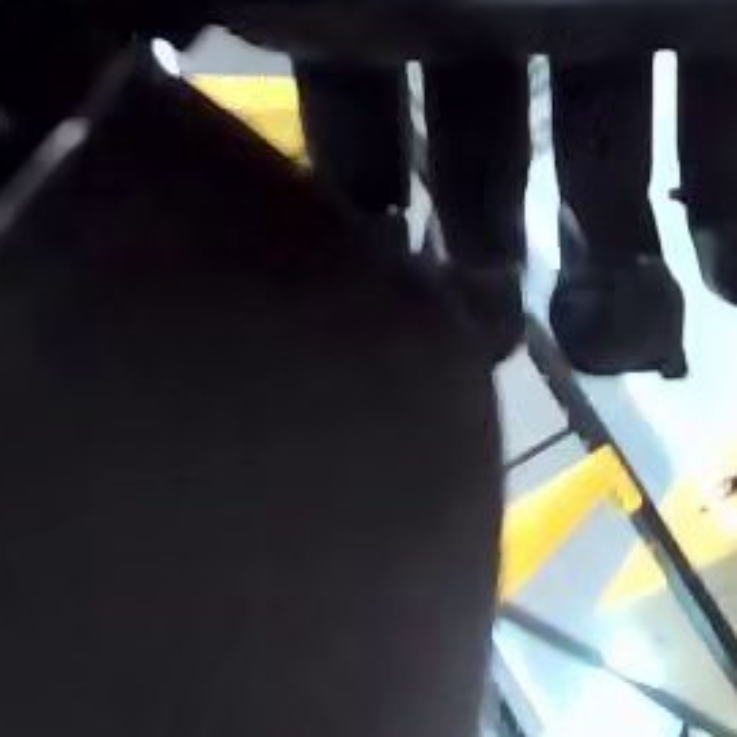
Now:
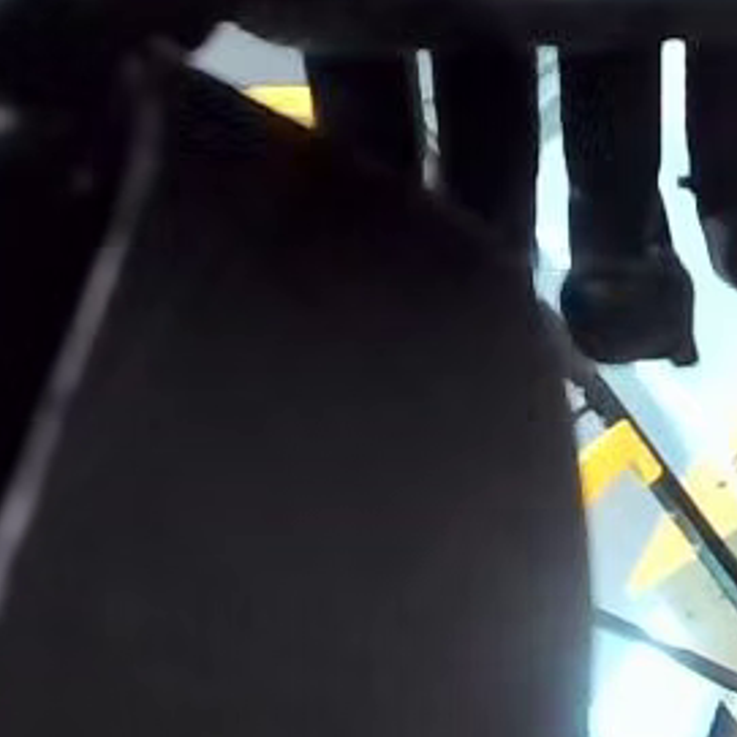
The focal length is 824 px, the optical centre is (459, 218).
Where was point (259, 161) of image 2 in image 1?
moved
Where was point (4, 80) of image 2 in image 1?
on the gripper
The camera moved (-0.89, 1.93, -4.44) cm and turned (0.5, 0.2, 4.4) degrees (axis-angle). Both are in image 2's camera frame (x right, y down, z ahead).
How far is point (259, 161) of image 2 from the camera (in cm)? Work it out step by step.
Match in image 1: it moved, so can't triangulate
Depth ≈ 7.4 cm
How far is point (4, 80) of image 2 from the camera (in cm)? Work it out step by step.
Match in image 1: it moves with the camera, so can't triangulate
Depth ≈ 5.8 cm
